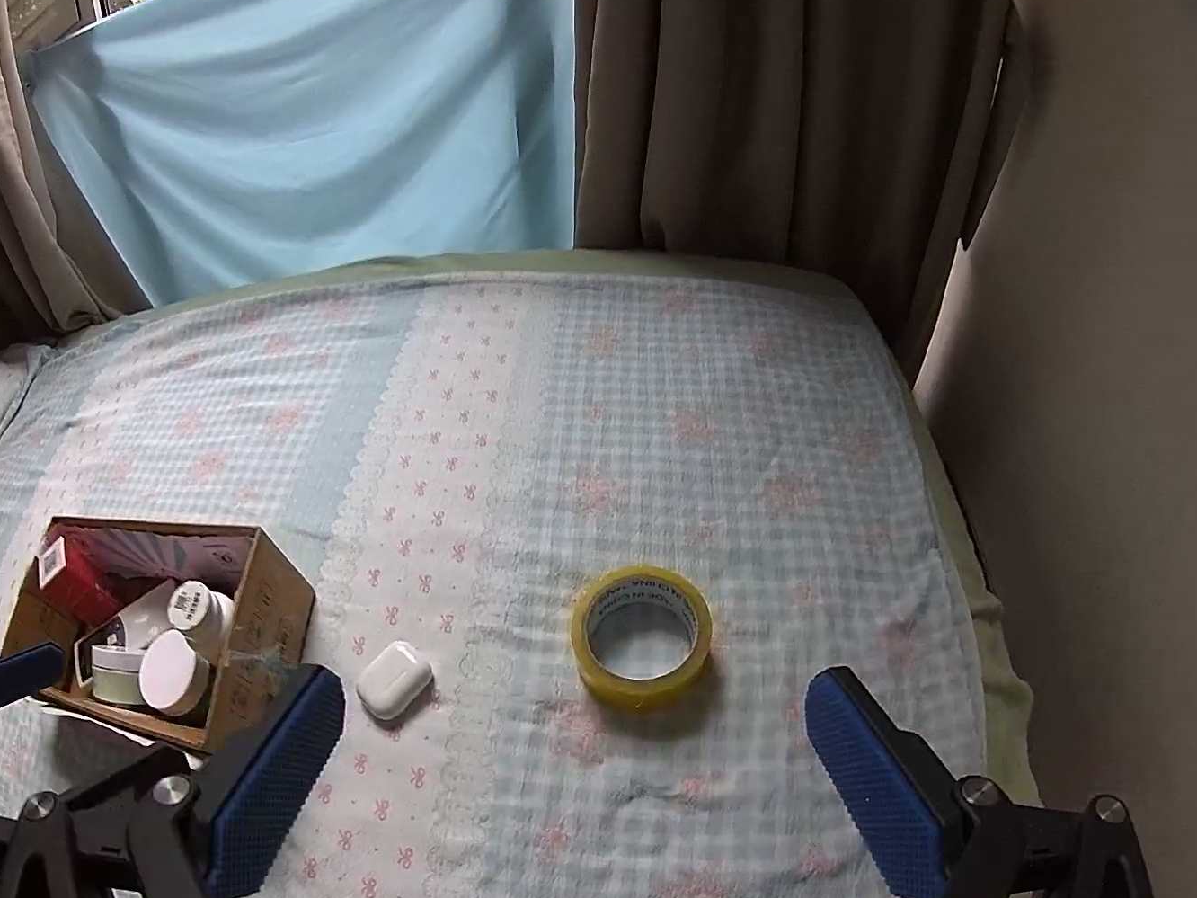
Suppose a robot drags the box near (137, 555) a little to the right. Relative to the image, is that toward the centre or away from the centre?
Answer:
Toward the centre.
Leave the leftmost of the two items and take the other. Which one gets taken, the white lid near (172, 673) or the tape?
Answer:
The tape.
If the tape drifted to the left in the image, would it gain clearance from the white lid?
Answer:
No.
